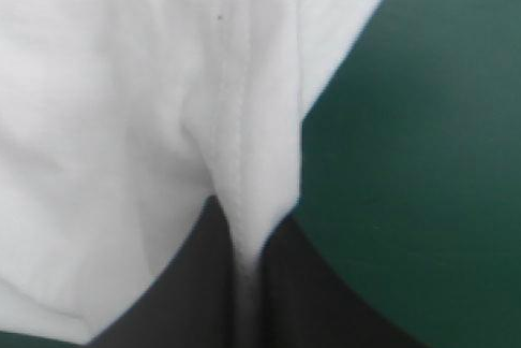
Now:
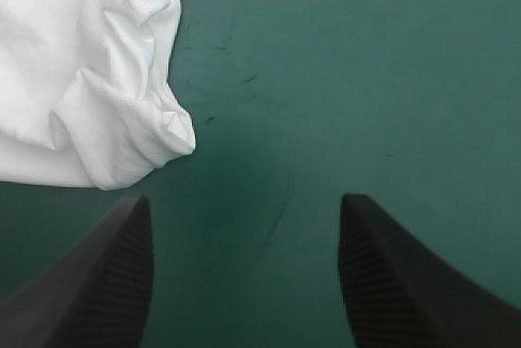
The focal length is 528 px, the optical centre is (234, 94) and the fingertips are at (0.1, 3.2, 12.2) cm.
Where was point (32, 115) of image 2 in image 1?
[60, 271]
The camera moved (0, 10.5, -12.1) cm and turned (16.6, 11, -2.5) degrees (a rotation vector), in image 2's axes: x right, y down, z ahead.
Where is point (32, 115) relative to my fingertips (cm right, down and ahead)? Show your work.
Same point in image 1: (60, 271)
Lens distortion: small
Corrected for the turn = (60, 271) rotated by (-16.6, -11, 2.5) degrees = (-118, 483)
Disparity in y = 483 − 115 = 368 px
Pixels from centre = 483 − 94 = 389 px
Depth = (focal length × move down − pixels from centre × move ahead) ÷ disparity = (528 × 10.5 − 389 × (-12.1)) ÷ 368 = (5544 − (-4706.9)) ÷ 368 = 10250.9 ÷ 368 = 27.9 cm
Right of the camera = (x − centre x) × depth ÷ focal length = (32 − 234) × 27.9 ÷ 528 = -10.7 cm
Down from the camera = (y − centre y) × depth ÷ focal length = (115 − 94) × 27.9 ÷ 528 = 1.1 cm
From the fingertips = (right, down, depth) − fingertips = (-10.7, 1.1, 27.9) − (0.1, 3.2, 12.2) = (-10.8, -2.1, 15.7) cm
Between the fingers? no
